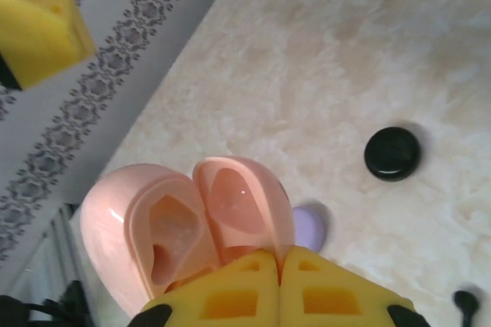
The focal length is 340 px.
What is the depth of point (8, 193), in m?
0.633
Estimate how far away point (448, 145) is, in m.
0.283
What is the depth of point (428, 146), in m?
0.293
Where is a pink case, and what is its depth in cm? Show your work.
Pixel: (160, 228)
Edge pixels: (89, 254), (281, 188)
Size in the image = √((281 − 89)² + (254 − 188)²) = 203 px
True size ≈ 5.1 cm
Distance from the camera = focal length × true size / size in the image = 340 × 5.1 / 203 = 8.5 cm
